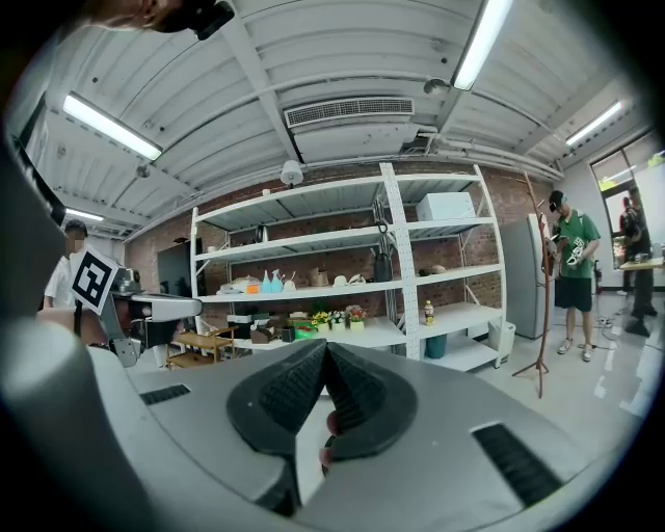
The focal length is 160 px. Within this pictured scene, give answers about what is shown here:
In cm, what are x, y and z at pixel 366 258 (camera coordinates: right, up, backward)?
(42.3, 8.5, -176.8)

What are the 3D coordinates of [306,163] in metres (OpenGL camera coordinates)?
(-0.291, 1.287, -1.775)

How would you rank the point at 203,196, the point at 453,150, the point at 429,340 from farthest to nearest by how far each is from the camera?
the point at 203,196, the point at 453,150, the point at 429,340

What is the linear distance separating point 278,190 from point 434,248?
2.124 metres

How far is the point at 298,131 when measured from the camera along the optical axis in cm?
133.4

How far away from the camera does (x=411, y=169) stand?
1757mm

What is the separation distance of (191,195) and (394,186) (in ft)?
9.925

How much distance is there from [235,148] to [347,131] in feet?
4.791

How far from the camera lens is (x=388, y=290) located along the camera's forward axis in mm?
1640

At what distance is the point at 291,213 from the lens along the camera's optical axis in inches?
67.14

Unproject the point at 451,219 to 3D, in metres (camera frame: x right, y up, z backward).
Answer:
(0.993, 0.373, -1.066)

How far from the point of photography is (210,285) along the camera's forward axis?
2031 mm

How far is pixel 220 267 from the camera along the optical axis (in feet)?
6.608

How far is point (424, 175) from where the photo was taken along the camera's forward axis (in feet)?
3.621

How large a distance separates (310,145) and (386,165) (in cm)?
90.8

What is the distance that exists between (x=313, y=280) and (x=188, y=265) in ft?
5.234

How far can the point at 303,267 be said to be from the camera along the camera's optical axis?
1.853 metres

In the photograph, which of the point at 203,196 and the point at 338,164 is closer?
the point at 338,164

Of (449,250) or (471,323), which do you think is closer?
(471,323)

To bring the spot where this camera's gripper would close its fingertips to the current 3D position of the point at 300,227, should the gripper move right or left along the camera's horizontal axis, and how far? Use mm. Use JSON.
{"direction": "left", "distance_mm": 337}

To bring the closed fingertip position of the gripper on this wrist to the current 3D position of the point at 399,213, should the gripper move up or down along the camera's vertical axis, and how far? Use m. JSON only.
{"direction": "up", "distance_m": 0.452}

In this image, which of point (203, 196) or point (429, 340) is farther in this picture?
point (203, 196)

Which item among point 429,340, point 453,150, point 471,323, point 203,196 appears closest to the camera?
point 471,323

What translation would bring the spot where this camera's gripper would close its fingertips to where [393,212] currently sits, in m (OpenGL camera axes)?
(0.495, 0.459, -1.013)

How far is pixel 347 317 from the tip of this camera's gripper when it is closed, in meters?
1.467

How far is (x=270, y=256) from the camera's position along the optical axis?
1810 mm

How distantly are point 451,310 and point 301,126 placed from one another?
245.8 centimetres
